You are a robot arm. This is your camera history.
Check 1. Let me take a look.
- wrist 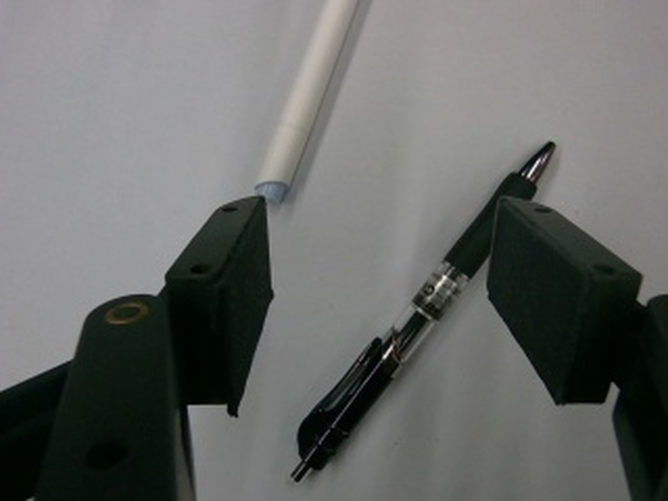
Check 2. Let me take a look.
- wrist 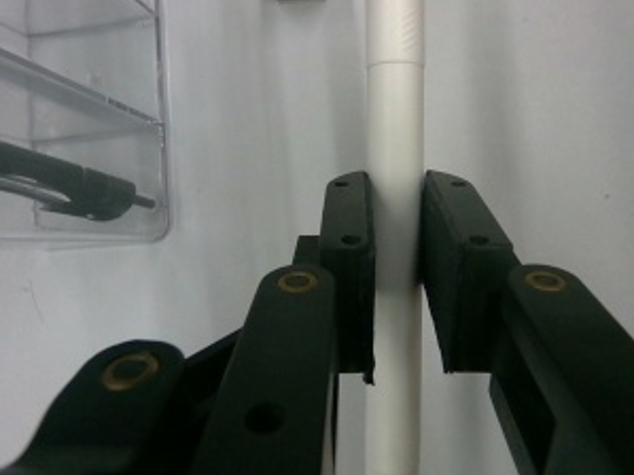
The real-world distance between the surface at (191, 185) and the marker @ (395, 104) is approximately 10.5 centimeters.
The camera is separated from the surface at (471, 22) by 15.1 centimeters.
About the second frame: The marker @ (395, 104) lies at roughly 9.5 centimeters from the camera.
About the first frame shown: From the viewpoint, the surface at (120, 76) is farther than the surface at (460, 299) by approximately 5.0 centimeters.
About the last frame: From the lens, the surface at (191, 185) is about 17.9 centimeters away.
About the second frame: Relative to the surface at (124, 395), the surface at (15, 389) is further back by 14.2 centimeters.
